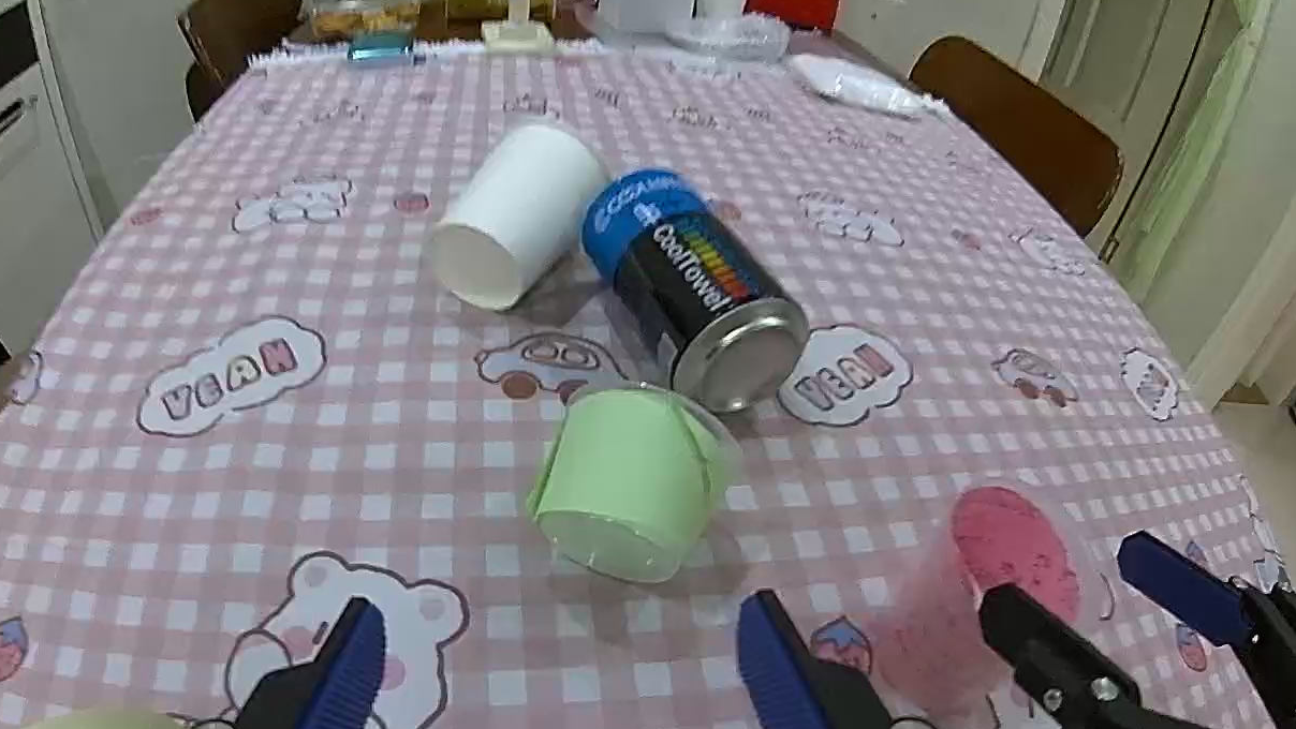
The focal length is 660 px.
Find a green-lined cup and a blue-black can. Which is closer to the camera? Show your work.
Green-lined cup: at (629, 475), depth ≈ 20.0 cm
Blue-black can: at (693, 283), depth ≈ 25.4 cm
Compare the depths: 20.0 < 25.4
Answer: green-lined cup
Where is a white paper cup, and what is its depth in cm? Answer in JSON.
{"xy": [515, 228], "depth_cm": 29.2}
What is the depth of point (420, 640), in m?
0.214
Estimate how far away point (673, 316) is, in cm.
25.8
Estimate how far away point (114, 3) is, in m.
0.847
